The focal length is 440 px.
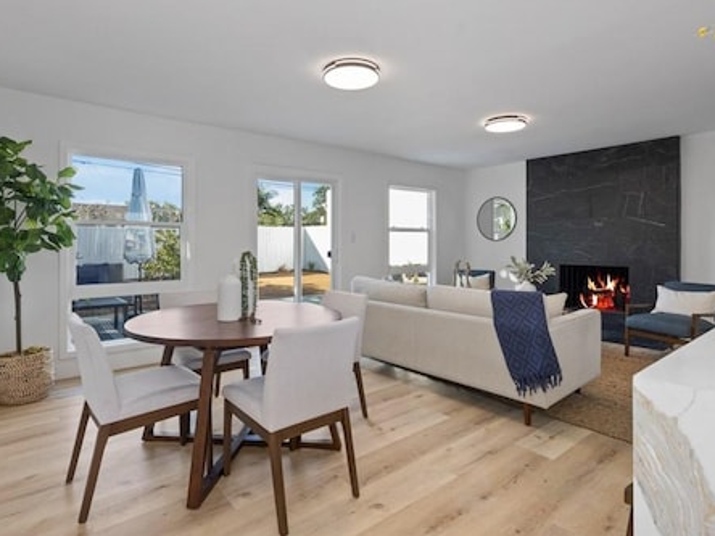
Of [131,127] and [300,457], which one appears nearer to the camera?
[300,457]

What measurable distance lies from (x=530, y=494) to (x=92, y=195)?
3974 millimetres

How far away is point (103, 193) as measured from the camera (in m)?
3.84

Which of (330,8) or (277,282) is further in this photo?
(277,282)

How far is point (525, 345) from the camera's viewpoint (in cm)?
288

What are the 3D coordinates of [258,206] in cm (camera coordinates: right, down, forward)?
(-114, -71, 489)

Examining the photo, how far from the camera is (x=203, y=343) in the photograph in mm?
1925

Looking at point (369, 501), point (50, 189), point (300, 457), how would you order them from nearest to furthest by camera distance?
point (369, 501) → point (300, 457) → point (50, 189)

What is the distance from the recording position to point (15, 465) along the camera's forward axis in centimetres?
225

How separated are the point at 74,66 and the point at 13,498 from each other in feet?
8.66

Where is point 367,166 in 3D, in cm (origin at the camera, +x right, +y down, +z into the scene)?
(12, -140, 591)

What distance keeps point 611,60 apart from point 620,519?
2.69 metres

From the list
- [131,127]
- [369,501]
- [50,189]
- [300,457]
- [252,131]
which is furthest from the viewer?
[252,131]

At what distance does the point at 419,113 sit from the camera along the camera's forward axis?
13.5 feet

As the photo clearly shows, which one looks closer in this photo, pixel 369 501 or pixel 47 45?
pixel 369 501

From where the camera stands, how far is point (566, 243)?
6.19 m

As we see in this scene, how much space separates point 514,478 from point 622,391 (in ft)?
5.84

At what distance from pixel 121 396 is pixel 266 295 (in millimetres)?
3236

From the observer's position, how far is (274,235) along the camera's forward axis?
5110mm

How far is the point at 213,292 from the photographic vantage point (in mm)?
3268

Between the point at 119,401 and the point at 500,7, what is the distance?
8.73 ft

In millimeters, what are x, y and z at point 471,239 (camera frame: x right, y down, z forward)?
(1855, -508, 7375)

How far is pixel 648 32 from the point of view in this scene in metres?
2.56
